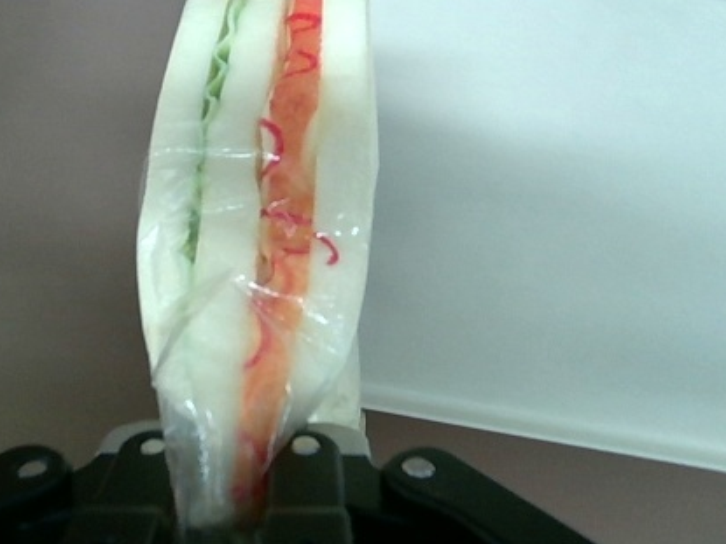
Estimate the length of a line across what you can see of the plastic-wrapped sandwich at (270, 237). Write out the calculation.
Real size ≈ 4.6 cm
Opposite edges: (138, 228), (367, 244)
Apparent size = √((367 − 138)² + (244 − 228)²) = 230 px
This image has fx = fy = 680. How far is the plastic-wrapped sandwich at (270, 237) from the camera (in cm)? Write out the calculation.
Distance = focal length × real size ÷ apparent size = 680 × 4.6 ÷ 230 = 13.6 cm
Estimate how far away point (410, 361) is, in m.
0.39
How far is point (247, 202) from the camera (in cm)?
13.7
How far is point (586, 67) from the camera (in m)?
0.33
